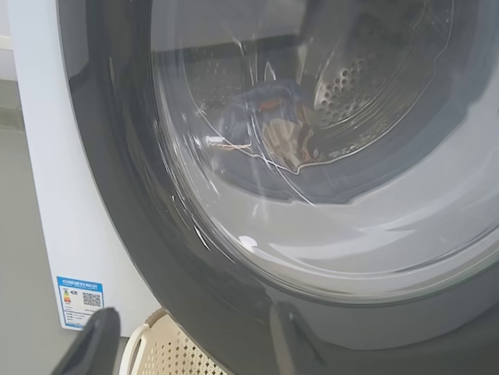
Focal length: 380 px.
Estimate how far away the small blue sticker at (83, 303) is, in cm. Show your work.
Actual span ≈ 6.6 cm
Edges: (60, 303), (103, 303)
Span in the image = 103 − 60 = 43 px
Depth = focal length × actual span / span in the image = 380 × 6.6 / 43 = 58.3 cm
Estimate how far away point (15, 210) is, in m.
0.849
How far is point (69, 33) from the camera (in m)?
0.321
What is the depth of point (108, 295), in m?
0.547
